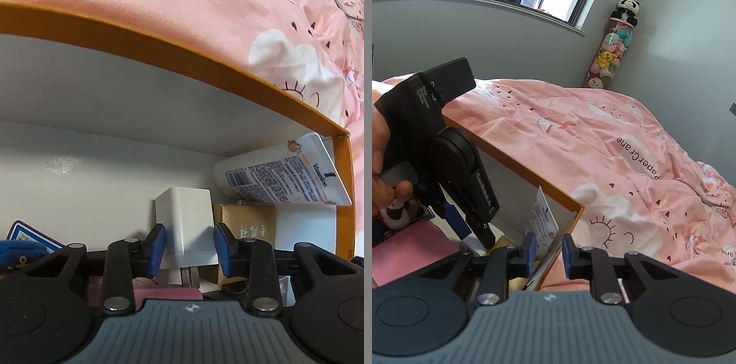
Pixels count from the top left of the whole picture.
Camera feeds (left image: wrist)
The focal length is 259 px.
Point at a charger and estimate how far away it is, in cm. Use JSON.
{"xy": [185, 225], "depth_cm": 15.5}
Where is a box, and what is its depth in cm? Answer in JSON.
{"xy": [257, 217], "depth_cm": 19.2}
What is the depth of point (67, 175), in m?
0.158
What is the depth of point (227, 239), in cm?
11.9
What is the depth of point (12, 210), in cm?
13.4
